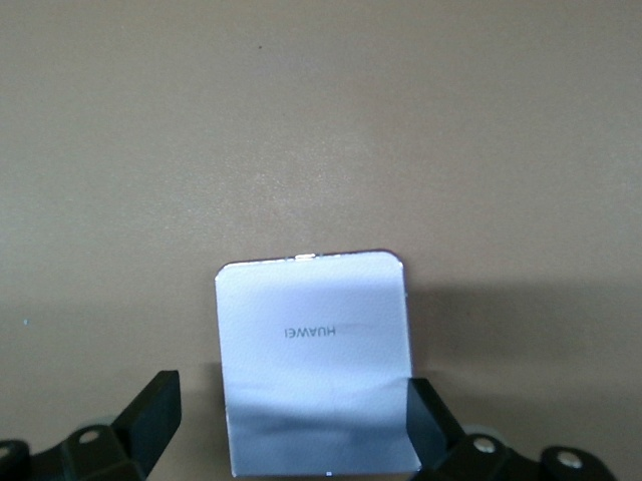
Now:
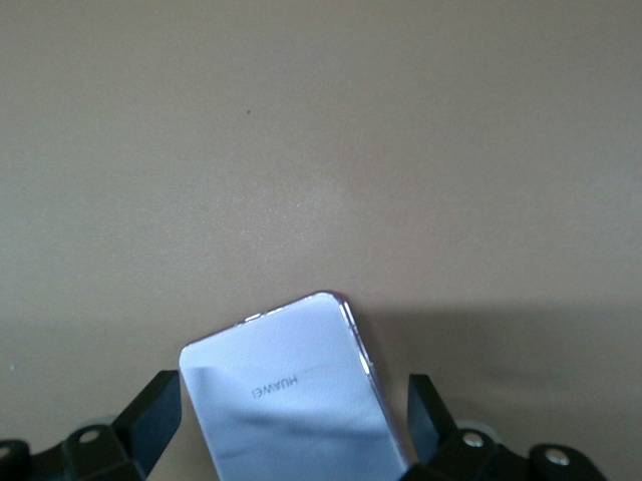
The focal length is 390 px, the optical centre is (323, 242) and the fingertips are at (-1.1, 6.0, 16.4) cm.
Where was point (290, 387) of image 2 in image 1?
[326, 337]
